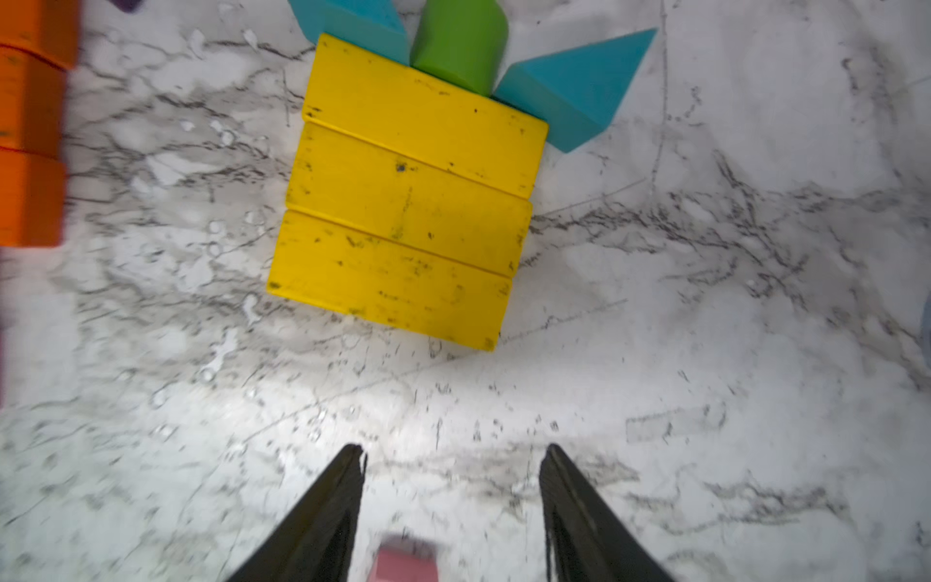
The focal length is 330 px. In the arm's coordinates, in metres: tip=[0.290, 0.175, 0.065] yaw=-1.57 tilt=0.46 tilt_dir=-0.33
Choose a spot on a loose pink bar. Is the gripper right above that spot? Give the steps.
Loose pink bar: pixel (406, 560)
Going straight down, the gripper lands at: (438, 400)
Error right in the picture ≈ -0.013 m
Error up in the picture ≈ -0.068 m
Picture right, in the arm's axes = (cos(yaw), sin(yaw)) = (cos(-1.57), sin(-1.57)) = (0.001, -1.000)
Picture up, in the arm's axes = (-sin(yaw), cos(yaw)) = (1.000, 0.001)
Move = error right * picture right + error up * picture up = -0.013 * (0.001, -1.000) + (-0.068) * (1.000, 0.001) = (-0.068, 0.013) m
Goal = tip + move = (0.290, 0.175) + (-0.068, 0.013) = (0.222, 0.188) m
Distance to move = sqrt((-0.068)^2 + 0.013^2) = 0.069 m
Lined up (within 0.02 m)? 0.069 >= 0.02, so no
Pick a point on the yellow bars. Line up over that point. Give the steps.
Yellow bars: pixel (404, 202)
Going straight down, the gripper lands at: (438, 400)
Error right in the picture ≈ -0.016 m
Error up in the picture ≈ 0.078 m
Picture right, in the arm's axes = (cos(yaw), sin(yaw)) = (cos(-1.57), sin(-1.57)) = (0.001, -1.000)
Picture up, in the arm's axes = (-sin(yaw), cos(yaw)) = (1.000, 0.001)
Move = error right * picture right + error up * picture up = -0.016 * (0.001, -1.000) + 0.078 * (1.000, 0.001) = (0.078, 0.016) m
Goal = tip + move = (0.290, 0.175) + (0.078, 0.016) = (0.368, 0.191) m
Distance to move = sqrt(0.078^2 + 0.016^2) = 0.080 m
Lined up before the move (within 0.02 m)? 0.080 >= 0.02, so no
